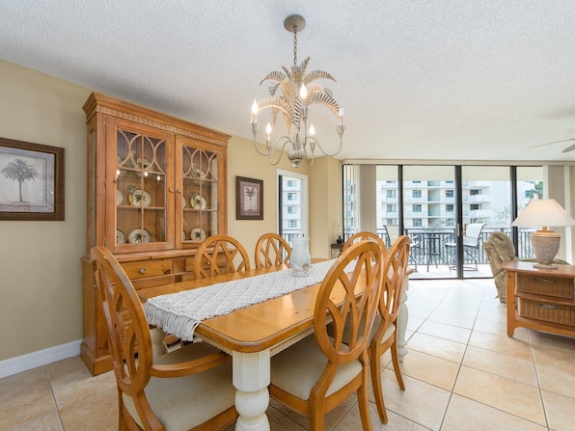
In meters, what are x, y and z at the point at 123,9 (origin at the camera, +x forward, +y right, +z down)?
(1.49, -0.91, -1.14)

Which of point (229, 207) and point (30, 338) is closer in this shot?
point (30, 338)

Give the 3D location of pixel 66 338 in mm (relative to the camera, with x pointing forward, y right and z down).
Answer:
(2224, -1830, 1023)

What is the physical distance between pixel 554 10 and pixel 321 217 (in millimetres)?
3524

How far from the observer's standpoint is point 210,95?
250cm

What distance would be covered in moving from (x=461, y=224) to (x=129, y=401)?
5.60 m

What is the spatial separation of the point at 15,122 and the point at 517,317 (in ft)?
15.1

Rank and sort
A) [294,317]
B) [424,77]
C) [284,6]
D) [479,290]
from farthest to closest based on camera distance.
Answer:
[479,290]
[424,77]
[284,6]
[294,317]

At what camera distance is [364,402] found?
1262 mm

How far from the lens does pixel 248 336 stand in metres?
0.92

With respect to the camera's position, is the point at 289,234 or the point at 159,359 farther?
the point at 289,234

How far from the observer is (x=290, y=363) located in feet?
4.00

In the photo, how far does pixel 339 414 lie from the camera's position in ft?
5.02

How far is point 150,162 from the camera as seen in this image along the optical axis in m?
2.42

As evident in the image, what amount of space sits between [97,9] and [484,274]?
665 centimetres

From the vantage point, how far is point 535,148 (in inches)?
160

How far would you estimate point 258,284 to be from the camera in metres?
1.61

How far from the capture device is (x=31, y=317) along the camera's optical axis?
2.08 m

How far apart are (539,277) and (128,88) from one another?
4.13 m

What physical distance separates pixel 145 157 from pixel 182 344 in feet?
5.37

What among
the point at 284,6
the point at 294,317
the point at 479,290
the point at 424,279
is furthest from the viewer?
the point at 424,279

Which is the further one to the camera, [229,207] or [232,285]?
[229,207]

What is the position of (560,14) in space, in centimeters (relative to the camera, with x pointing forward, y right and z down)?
(146, 155, -114)
